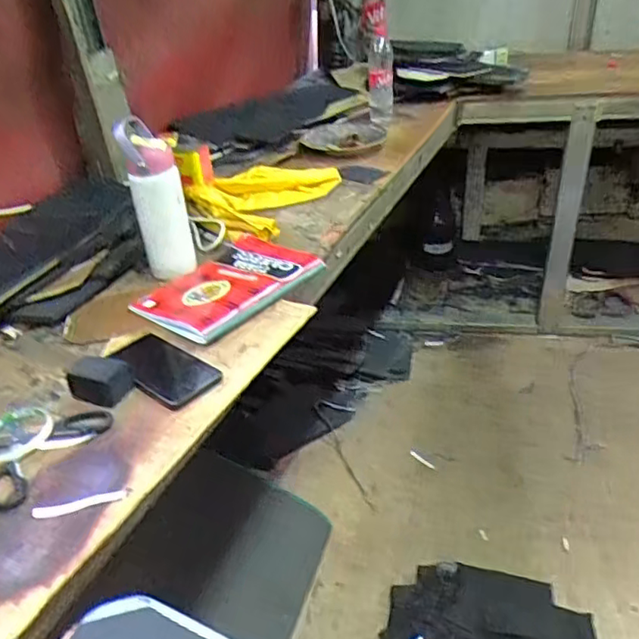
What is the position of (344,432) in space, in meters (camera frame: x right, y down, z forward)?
(0.071, 0.315, 1.684)

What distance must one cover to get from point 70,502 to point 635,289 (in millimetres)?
2054

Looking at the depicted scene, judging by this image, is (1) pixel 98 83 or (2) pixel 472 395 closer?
(1) pixel 98 83

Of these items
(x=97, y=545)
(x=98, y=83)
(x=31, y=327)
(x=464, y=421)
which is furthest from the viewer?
(x=464, y=421)

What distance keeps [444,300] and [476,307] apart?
0.12m

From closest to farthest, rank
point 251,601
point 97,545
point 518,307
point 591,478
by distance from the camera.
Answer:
point 97,545, point 251,601, point 591,478, point 518,307

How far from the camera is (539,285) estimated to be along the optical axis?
7.083 feet

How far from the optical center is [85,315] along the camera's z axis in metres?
0.89

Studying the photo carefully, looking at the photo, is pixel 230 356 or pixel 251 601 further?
pixel 251 601

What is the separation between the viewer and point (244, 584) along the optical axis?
4.235ft

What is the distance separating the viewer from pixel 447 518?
147.2cm

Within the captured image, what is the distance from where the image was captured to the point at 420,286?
2.15 metres

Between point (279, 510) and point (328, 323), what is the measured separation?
2.228 ft

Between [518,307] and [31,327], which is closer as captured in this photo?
[31,327]

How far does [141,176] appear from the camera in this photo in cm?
87.9

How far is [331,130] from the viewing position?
4.563ft

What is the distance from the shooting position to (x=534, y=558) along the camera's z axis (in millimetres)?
1383

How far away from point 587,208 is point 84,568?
2.12 meters

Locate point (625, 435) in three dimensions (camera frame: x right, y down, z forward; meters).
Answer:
(0.825, 0.313, 1.633)

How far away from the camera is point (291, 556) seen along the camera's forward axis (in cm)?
136.3

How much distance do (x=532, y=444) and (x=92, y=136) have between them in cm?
131.3

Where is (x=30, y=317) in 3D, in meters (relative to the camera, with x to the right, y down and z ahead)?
(-0.414, -0.003, 0.869)

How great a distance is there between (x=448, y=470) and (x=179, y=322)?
101.6cm
